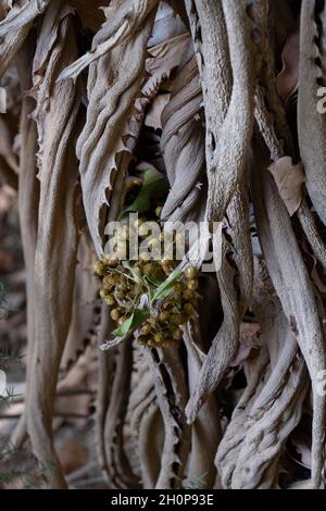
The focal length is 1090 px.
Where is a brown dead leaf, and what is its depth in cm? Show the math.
Location: (289, 66)
Opposite edges: (285, 102), (297, 24)
Size in pixels = √((297 - 285)² + (102 - 24)²) = 79 px
Real size ≈ 6.5 cm
Distance = focal length · real size / size in pixels = 1090 · 6.5 / 79 = 89.7 cm
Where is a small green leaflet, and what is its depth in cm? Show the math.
Location: (148, 191)
Opposite edges: (121, 216), (162, 176)
Size in pixels = √((162 - 121)² + (216 - 176)²) = 57 px
Real size ≈ 5.2 cm
Distance = focal length · real size / size in pixels = 1090 · 5.2 / 57 = 99.4 cm
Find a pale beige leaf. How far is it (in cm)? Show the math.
Location: (288, 182)
Opposite edges: (283, 157), (295, 212)
Size in pixels = √((295 - 283)² + (212 - 157)²) = 56 px
Real size ≈ 4.7 cm
Distance = focal length · real size / size in pixels = 1090 · 4.7 / 56 = 91.5 cm
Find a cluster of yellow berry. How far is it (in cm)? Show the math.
Location: (154, 290)
Opposite edges: (101, 259), (186, 322)
Size in pixels = √((186 - 101)² + (322 - 259)²) = 106 px
Real size ≈ 8.8 cm
Distance = focal length · real size / size in pixels = 1090 · 8.8 / 106 = 90.5 cm
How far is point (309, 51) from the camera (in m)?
0.849
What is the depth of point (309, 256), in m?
0.924
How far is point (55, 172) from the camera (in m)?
0.975
